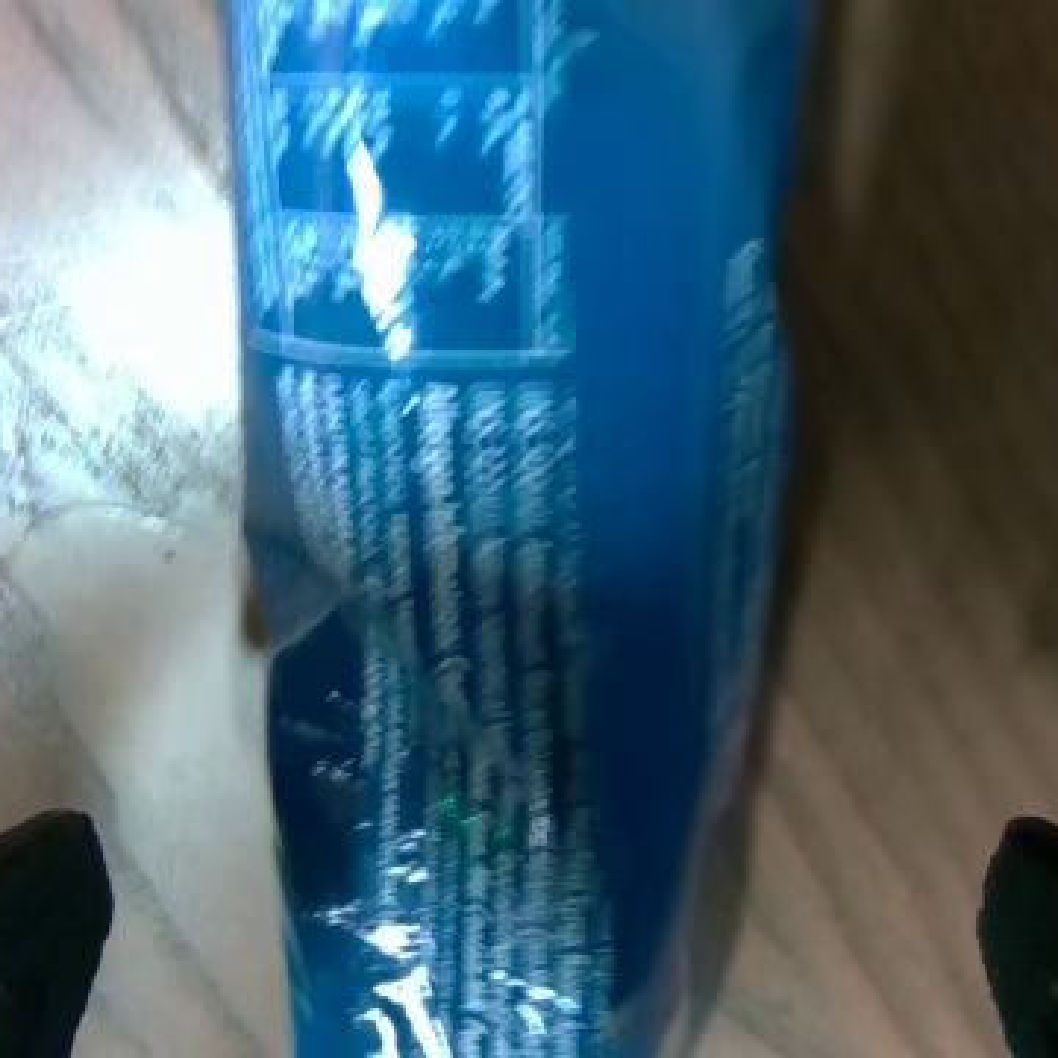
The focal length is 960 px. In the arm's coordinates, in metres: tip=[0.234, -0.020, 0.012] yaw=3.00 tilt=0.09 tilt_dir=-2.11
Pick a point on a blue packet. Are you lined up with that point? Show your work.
Blue packet: at (512, 157)
Where the gripper would land: (527, 869)
Gap right in the picture ≈ -0.001 m
Gap up in the picture ≈ 0.066 m
Picture right, in the arm's axes = (cos(yaw), sin(yaw)) = (cos(3.00), sin(3.00)) = (-0.990, 0.141)
Picture up, in the arm's axes = (-sin(yaw), cos(yaw)) = (-0.141, -0.990)
Move = gap right * picture right + gap up * picture up = -0.001 * (-0.990, 0.141) + 0.066 * (-0.141, -0.990) = (-0.008, -0.065) m
Target = tip + move = (0.234, -0.020) + (-0.008, -0.065) = (0.226, -0.085) m
Length of the move = sqrt((-0.008)^2 + (-0.065)^2) = 0.065 m
Lined up (within 0.02 m)? 0.065 >= 0.02, so no
